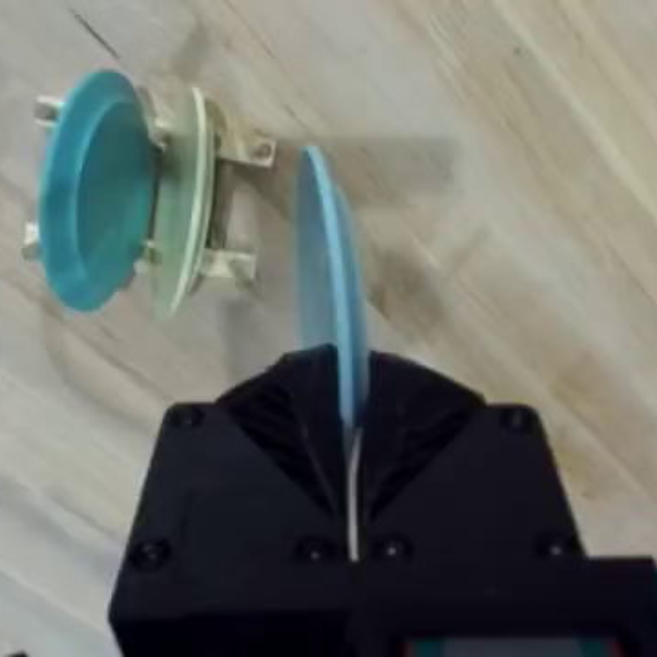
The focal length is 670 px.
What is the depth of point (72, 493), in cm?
41.5
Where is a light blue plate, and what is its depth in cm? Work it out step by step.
Location: (95, 201)
Opposite edges: (81, 308), (114, 72)
Apparent size = √((114 - 81)² + (308 - 72)²) = 238 px
True size ≈ 10.8 cm
Depth = focal length × true size / apparent size = 670 × 10.8 / 238 = 30.4 cm
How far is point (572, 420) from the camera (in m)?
0.492
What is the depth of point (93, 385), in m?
0.402
